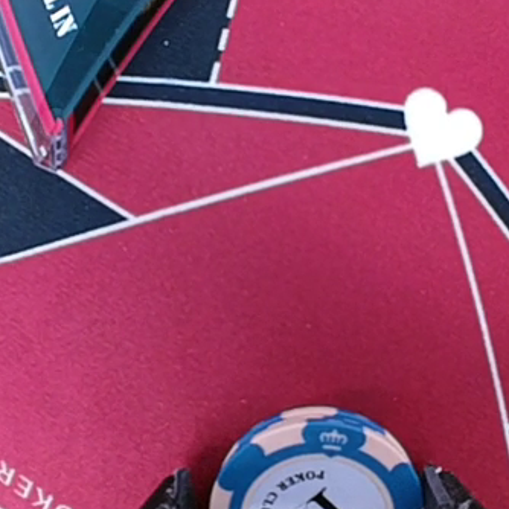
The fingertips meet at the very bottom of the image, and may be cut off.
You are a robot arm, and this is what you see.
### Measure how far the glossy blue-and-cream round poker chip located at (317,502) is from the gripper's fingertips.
0.008m

